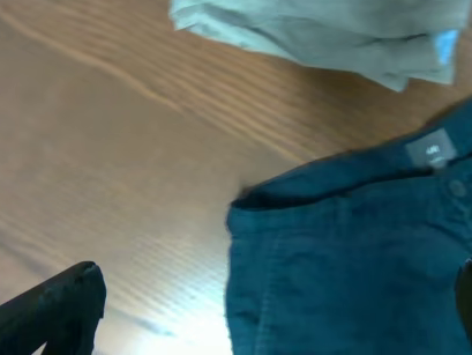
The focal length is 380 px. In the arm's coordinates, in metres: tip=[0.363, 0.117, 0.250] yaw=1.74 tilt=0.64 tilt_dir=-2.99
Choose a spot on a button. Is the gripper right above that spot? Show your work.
Button: pixel (457, 189)
Going straight down, the gripper lands at: (274, 235)
Gap right in the image ≈ 0.175 m
Gap up in the image ≈ 0.045 m
Image right, in the arm's axes = (cos(yaw), sin(yaw)) = (cos(1.74), sin(1.74)) = (-0.168, 0.986)
Image up, in the arm's axes = (-sin(yaw), cos(yaw)) = (-0.986, -0.168)
Move = gap right × image right + gap up × image up = 0.175 × (-0.168, 0.986) + 0.045 × (-0.986, -0.168) = (-0.074, 0.165) m
Target = tip + move = (0.363, 0.117) + (-0.074, 0.165) = (0.289, 0.282) m
Length of the move = √((-0.074)² + 0.165²) = 0.181 m
Lined up (within 0.02 m)? 0.181 ≥ 0.02, so no
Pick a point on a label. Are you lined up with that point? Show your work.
Label: pixel (434, 152)
Going straight down, the gripper lands at: (274, 235)
Gap right in the image ≈ 0.154 m
Gap up in the image ≈ 0.080 m
Image right, in the arm's axes = (cos(yaw), sin(yaw)) = (cos(1.74), sin(1.74)) = (-0.168, 0.986)
Image up, in the arm's axes = (-sin(yaw), cos(yaw)) = (-0.986, -0.168)
Move = gap right × image right + gap up × image up = 0.154 × (-0.168, 0.986) + 0.080 × (-0.986, -0.168) = (-0.105, 0.138) m
Target = tip + move = (0.363, 0.117) + (-0.105, 0.138) = (0.258, 0.255) m
Length of the move = √((-0.105)² + 0.138²) = 0.173 m
Lined up (within 0.02 m)? 0.173 ≥ 0.02, so no
